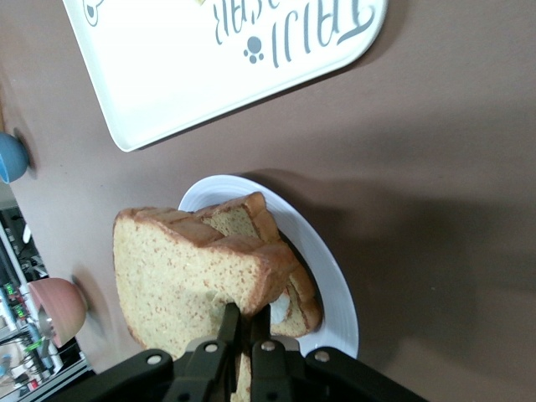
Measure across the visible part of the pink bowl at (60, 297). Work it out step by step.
Physical span: about 17.1 cm
Edge pixels: (47, 278), (75, 334)
Span in pixels = sqrt((75 - 47)^2 + (334 - 278)^2) = 63 px
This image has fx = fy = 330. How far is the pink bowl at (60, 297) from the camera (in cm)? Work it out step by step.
Distance = focal length * physical span / span in pixels = 330 * 17.1 / 63 = 89.6 cm
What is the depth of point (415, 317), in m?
0.231
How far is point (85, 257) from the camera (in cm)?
75.7
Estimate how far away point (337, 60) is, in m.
0.204
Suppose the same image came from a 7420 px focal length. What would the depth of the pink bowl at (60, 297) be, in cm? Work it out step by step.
Distance = focal length * physical span / span in pixels = 7420 * 17.1 / 63 = 2014.0 cm
